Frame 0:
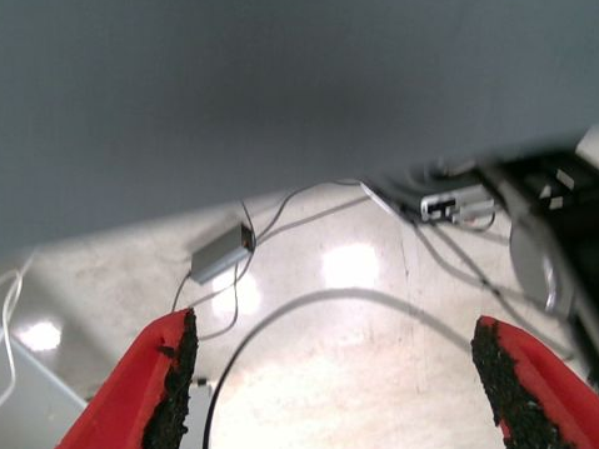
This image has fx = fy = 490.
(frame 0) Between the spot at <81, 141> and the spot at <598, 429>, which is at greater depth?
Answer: The spot at <81, 141>.
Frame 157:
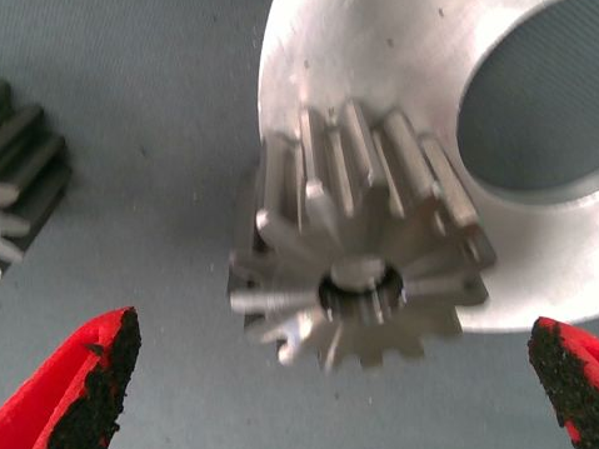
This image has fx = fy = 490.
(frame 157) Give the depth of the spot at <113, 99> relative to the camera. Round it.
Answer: 0.11 m.
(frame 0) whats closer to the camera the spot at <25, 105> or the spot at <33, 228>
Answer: The spot at <25, 105>.
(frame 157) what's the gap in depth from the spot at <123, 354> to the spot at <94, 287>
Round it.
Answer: 0.05 m.
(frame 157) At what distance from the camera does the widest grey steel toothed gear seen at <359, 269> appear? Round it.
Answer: 0.09 m.
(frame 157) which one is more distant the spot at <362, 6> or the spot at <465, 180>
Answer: The spot at <465, 180>.
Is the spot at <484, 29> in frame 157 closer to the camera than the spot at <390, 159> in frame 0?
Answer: Yes.
